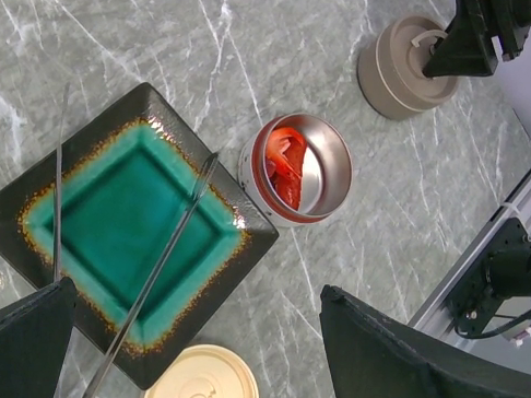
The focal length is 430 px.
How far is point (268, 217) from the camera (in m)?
0.450
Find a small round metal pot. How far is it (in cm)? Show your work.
Position in the image: (338, 152)
Edges: (261, 129), (335, 210)
Size in pixels = sqrt((335 - 261)^2 + (210 - 129)^2) = 110 px
Actual size ≈ 12.0 cm
Depth = focal length * actual size / size in pixels = 430 * 12.0 / 110 = 46.9 cm
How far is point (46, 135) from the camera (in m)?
0.391
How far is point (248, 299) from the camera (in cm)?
45.1
